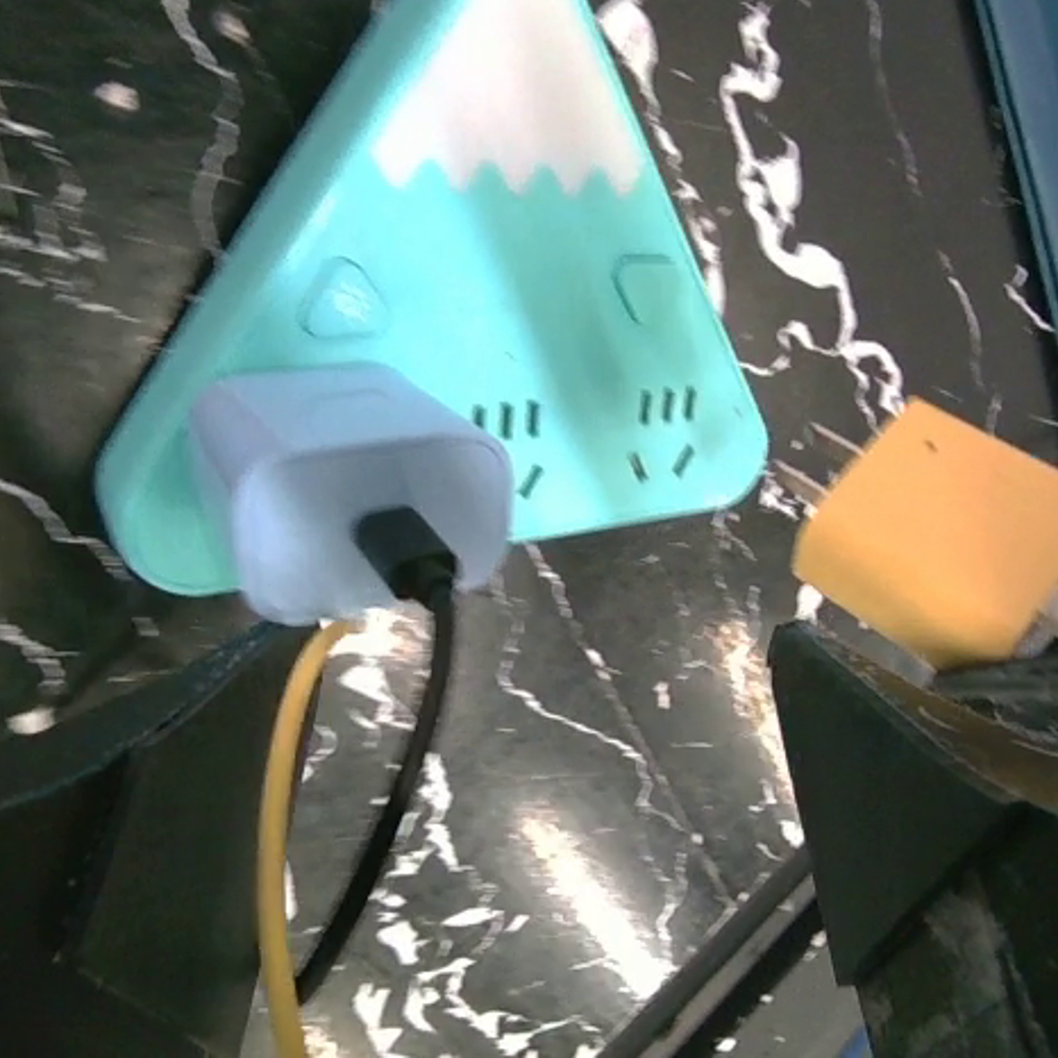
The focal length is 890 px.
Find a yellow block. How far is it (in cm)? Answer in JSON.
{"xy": [945, 536], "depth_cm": 15.8}
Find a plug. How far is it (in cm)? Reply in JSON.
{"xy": [334, 468], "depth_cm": 12.5}
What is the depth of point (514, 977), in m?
0.257
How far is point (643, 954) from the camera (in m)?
0.283
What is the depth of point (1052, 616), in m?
0.159
